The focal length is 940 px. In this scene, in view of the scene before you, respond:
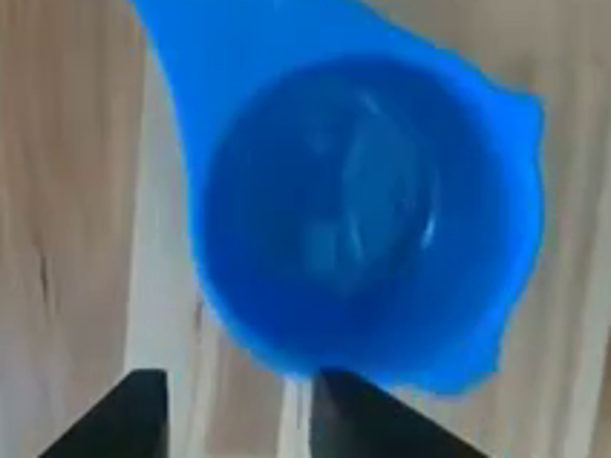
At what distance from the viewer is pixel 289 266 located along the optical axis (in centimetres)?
24.9

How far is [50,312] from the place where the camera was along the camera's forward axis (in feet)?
0.799

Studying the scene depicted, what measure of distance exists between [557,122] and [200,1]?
0.360ft

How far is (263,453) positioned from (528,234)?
9.8 centimetres

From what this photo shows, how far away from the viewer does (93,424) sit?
86 millimetres

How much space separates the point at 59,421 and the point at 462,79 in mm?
138

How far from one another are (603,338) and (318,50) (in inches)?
4.97

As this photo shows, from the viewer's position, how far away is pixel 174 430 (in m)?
0.255

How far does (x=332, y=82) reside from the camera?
0.240m

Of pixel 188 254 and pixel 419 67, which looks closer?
pixel 419 67

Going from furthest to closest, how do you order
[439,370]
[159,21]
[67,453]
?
1. [439,370]
2. [159,21]
3. [67,453]

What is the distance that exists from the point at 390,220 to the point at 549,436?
0.258ft

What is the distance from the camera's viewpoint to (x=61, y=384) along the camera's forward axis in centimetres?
24.7

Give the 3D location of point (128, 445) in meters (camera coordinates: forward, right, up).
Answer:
(0.081, -0.016, -0.019)

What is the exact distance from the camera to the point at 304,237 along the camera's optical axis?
249 millimetres

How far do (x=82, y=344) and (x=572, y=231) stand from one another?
0.135 m

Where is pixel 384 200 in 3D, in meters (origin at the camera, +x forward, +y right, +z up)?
(0.251, 0.020, 0.007)

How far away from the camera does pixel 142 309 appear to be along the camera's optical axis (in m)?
0.248

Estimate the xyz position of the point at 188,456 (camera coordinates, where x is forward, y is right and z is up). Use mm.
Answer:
(257, -33, -63)

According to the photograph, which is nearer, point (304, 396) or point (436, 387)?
point (436, 387)

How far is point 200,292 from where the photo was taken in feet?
0.819

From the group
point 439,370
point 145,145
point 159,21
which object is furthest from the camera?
point 145,145
